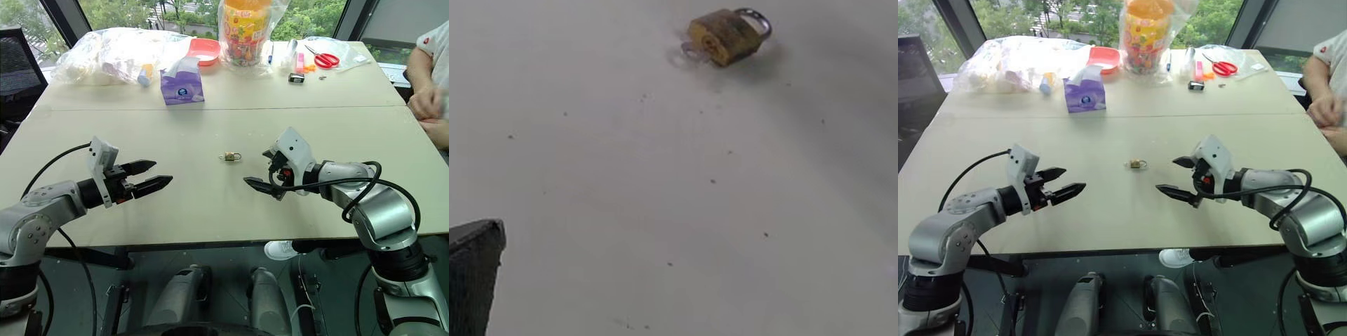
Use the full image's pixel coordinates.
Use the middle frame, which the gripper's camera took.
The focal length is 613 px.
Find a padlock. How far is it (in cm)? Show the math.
Position in the image: (727, 34)
Edges: (717, 10), (734, 62)
Size in the image = √((734 − 717)² + (62 − 10)²) = 55 px
Actual size ≈ 2.3 cm
Depth = focal length × actual size / size in the image = 613 × 2.3 / 55 = 25.6 cm
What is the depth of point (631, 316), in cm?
16.7
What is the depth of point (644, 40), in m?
0.24
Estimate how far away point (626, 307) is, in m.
0.17
